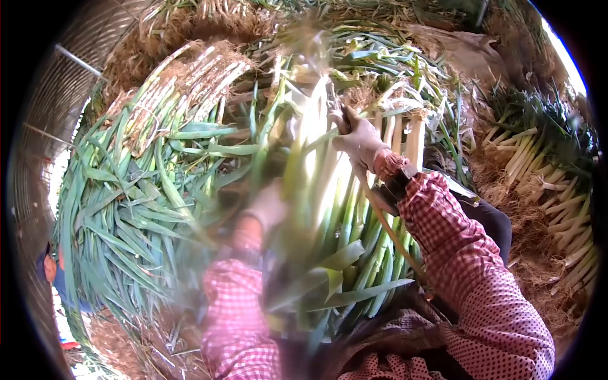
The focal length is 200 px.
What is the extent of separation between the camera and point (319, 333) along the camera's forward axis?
1.204 ft

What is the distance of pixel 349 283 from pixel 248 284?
0.751ft

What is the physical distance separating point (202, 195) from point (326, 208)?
1.247 feet

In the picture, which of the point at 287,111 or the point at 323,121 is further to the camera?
the point at 287,111

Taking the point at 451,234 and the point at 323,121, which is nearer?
the point at 451,234

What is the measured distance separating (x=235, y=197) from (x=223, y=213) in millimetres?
62

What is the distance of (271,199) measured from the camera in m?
0.372

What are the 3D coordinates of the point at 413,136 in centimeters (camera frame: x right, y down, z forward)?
(24.3, -15.5, 39.8)

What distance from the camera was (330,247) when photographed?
1.370 ft

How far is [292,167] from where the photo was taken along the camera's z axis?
1.374ft

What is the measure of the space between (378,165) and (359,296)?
246mm

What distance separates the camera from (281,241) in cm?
38.0

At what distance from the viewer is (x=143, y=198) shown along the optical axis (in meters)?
0.352

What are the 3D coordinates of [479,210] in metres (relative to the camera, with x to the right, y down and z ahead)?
(0.410, 0.021, 0.340)

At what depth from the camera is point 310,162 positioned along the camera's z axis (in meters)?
0.450

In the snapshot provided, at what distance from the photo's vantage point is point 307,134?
0.457m

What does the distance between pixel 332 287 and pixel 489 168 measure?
766 millimetres

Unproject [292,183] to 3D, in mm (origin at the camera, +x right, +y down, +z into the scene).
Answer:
(-39, -40, 411)

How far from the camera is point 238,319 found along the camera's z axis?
228mm

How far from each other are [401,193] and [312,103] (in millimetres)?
347
